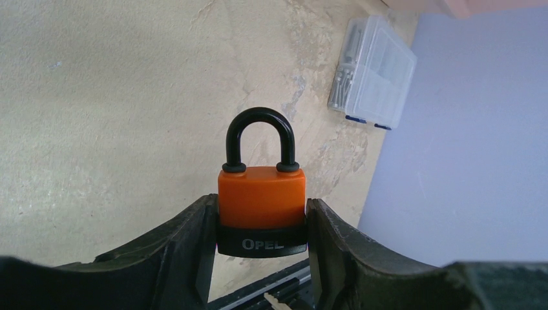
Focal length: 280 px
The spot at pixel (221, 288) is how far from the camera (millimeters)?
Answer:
It's 344 millimeters away.
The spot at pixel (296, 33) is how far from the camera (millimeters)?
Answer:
It's 314 millimeters away.
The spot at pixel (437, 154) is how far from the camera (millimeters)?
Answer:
It's 598 millimeters away.
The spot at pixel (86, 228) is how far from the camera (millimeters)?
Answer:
It's 206 millimeters away.
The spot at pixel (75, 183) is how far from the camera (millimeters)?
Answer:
It's 192 millimeters away.
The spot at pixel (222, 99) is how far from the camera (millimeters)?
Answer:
It's 265 millimeters away.
